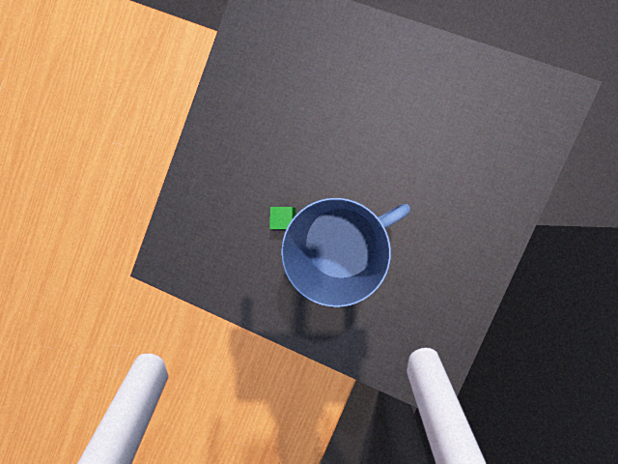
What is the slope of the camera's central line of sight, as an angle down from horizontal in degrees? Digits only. 82
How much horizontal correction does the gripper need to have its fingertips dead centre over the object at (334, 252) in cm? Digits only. 3
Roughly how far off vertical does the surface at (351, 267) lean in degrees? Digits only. 90
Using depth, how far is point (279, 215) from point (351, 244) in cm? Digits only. 9
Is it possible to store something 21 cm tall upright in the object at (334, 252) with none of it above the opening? No.
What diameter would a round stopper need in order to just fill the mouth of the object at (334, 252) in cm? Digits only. 9
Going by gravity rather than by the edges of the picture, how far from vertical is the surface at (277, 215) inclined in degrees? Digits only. 90
